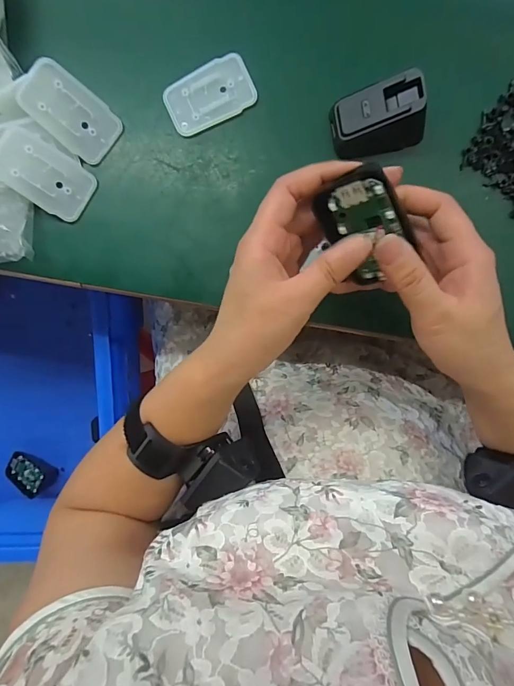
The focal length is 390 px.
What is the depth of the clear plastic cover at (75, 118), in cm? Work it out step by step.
Edges: (26, 73), (111, 148)
Real size ≈ 8.7 cm
Apparent size = √((111 − 26)² + (148 − 73)²) = 113 px
Distance = focal length × real size ÷ apparent size = 390 × 8.7 ÷ 113 = 30.0 cm
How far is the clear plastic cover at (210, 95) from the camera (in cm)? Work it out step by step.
Edges: (168, 113), (250, 75)
Real size ≈ 7.2 cm
Apparent size = √((250 − 168)² + (113 − 75)²) = 90 px
Distance = focal length × real size ÷ apparent size = 390 × 7.2 ÷ 90 = 31.2 cm
